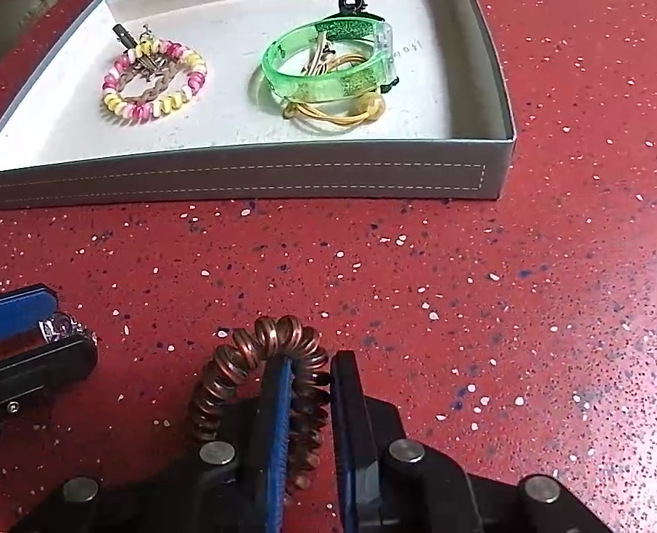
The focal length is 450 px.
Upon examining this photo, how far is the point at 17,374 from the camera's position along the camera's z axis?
11.6 centimetres

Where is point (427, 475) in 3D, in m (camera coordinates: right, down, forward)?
(0.018, 0.036, 0.071)

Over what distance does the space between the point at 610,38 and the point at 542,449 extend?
0.273m

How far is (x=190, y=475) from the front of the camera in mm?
69

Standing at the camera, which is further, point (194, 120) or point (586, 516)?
point (194, 120)

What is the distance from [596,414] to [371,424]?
10.5cm

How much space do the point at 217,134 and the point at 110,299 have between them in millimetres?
101

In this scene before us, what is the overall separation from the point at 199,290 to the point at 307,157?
2.81 inches

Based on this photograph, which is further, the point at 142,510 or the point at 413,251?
the point at 413,251

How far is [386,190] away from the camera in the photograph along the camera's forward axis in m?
0.186

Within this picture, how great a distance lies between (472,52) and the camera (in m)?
0.216

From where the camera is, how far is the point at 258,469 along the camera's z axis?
0.235 feet

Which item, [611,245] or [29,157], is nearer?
[611,245]

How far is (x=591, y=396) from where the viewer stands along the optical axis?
0.139m

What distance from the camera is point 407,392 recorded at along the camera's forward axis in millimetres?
152

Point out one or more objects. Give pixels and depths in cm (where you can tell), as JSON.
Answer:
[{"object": "clip", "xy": [62, 324], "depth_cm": 15.6}, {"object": "tray", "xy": [246, 181], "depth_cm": 18.8}, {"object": "brown spiral hair tie", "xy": [232, 376]}]

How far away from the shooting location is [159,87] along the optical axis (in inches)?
9.63

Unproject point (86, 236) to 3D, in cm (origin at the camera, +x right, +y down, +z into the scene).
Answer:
(-12.5, -1.5, 20.7)
